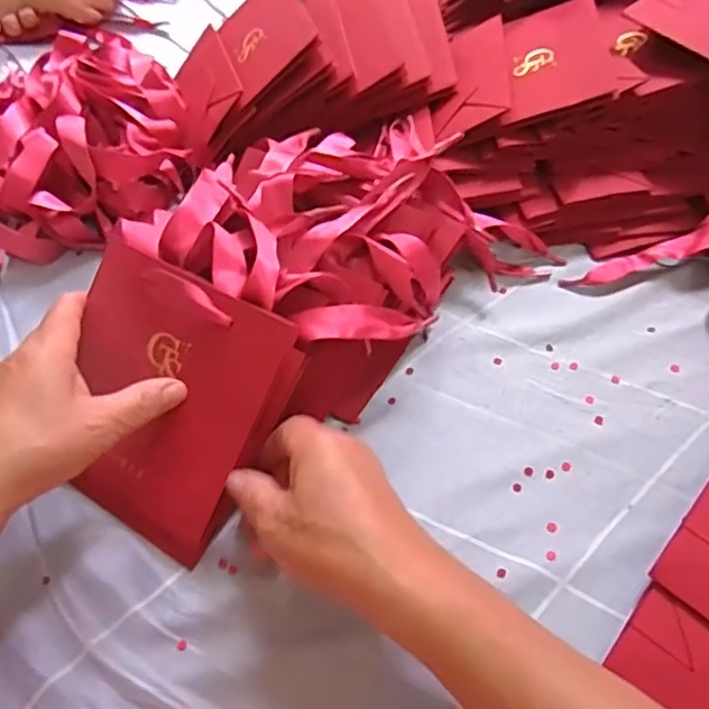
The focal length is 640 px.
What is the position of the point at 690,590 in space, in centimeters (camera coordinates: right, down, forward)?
(17.7, 12.5, 33.2)

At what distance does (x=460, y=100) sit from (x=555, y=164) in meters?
0.091

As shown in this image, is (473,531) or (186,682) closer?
(186,682)

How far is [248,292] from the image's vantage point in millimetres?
351

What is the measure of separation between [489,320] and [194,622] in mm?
276

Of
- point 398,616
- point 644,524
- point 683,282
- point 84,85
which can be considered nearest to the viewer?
point 398,616

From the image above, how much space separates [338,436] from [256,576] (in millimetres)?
98

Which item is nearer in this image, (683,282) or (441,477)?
(441,477)

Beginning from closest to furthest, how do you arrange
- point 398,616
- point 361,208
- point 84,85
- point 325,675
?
1. point 398,616
2. point 325,675
3. point 361,208
4. point 84,85

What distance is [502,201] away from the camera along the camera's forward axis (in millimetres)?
486

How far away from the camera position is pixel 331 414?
1.320 ft

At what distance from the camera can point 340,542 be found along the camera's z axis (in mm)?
275

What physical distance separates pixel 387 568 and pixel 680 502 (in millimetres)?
206

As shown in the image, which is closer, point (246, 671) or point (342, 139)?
point (246, 671)

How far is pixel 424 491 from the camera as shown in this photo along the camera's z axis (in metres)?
0.382

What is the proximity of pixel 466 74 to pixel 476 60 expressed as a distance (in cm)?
2.0

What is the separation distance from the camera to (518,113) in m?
0.476

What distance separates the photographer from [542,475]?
386 mm

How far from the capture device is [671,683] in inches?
12.25

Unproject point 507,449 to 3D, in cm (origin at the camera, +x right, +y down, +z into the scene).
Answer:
(9.6, 6.0, 39.6)

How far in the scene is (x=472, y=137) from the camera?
0.486m

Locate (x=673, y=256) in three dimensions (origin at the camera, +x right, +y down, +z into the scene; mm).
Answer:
(227, -69, 459)

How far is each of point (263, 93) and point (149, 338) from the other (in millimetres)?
250
